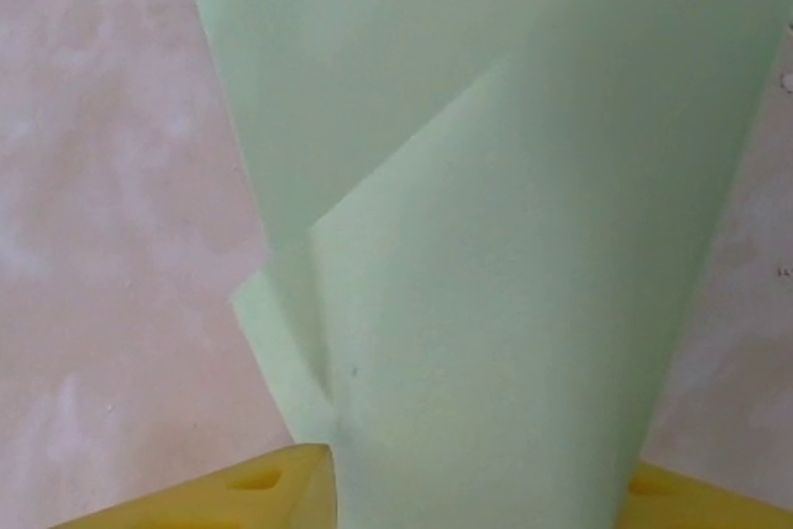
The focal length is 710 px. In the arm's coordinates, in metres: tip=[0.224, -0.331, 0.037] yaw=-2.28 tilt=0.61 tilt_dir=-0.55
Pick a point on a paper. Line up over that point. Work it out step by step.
Paper: at (495, 15)
Spot straight below the gripper: (451, 484)
Gap right in the picture ≈ 0.006 m
Gap up in the picture ≈ 0.075 m
Picture right, in the arm's axes = (cos(yaw), sin(yaw)) = (cos(-2.28), sin(-2.28)) = (-0.651, -0.759)
Picture up, in the arm's axes = (-sin(yaw), cos(yaw)) = (0.759, -0.651)
Move = gap right * picture right + gap up * picture up = 0.006 * (-0.651, -0.759) + 0.075 * (0.759, -0.651) = (0.053, -0.053) m
Target = tip + move = (0.224, -0.331) + (0.053, -0.053) = (0.277, -0.384) m
Length of the move = sqrt(0.053^2 + (-0.053)^2) = 0.075 m
Lined up before moving (within 0.02 m)? 0.075 >= 0.02, so no
